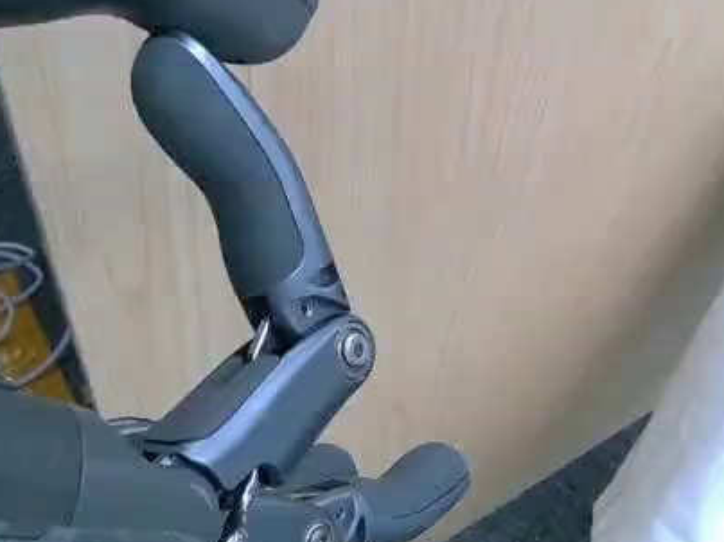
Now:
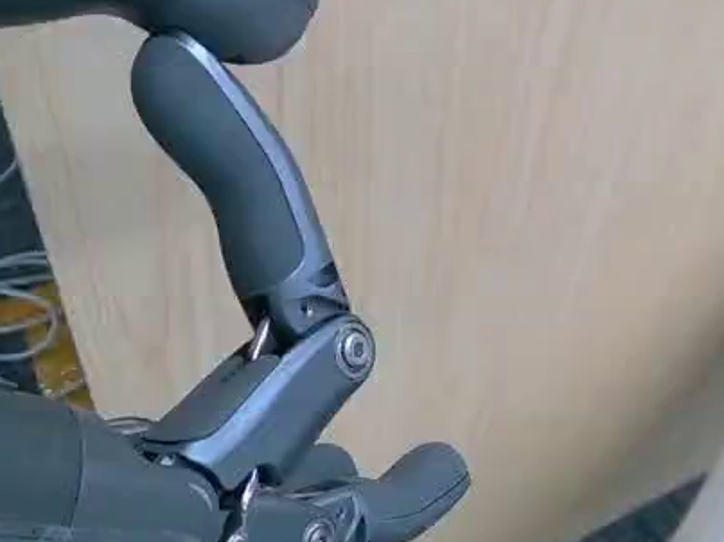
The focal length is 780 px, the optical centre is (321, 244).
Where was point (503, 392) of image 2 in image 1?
[465, 335]
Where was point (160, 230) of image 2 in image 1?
[144, 181]
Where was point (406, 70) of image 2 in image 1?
[368, 20]
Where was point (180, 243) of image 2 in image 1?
[163, 193]
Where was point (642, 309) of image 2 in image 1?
[588, 250]
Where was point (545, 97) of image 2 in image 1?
[494, 44]
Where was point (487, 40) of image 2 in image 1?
out of view
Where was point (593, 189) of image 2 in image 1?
[541, 133]
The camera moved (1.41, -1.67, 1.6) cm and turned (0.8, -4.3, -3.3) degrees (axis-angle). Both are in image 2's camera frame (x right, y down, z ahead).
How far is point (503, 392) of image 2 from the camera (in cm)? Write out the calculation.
Match in image 1: (465, 335)
Lens distortion: small
With the camera's turn undone = (465, 335) rotated by (-0.8, 4.3, 3.3) degrees = (521, 358)
Parallax in y = 358 - 392 = -34 px
Pixels from centre = 358 - 244 = 114 px
Depth = (focal length * move down - pixels from centre * move ahead) / parallax = (780 * (-1.67) - 114 * 1.6) / (-34) = (-1302.6 - 182.4) / (-34) = -1485 / (-34) = 43.7 cm
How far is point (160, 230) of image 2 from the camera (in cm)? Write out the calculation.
Match in image 1: (144, 181)
Lens distortion: small
With the camera's turn undone = (144, 181) rotated by (-0.8, 4.3, 3.3) degrees = (208, 184)
Parallax in x = 208 - 160 = 48 px
Pixels from centre = 208 - 321 = -113 px
Depth = (focal length * move right - pixels from centre * move ahead) / parallax = (780 * 1.41 - (-113) * 1.6) / 48 = (1099.8 - (-180.8)) / 48 = 1280.6 / 48 = 26.7 cm
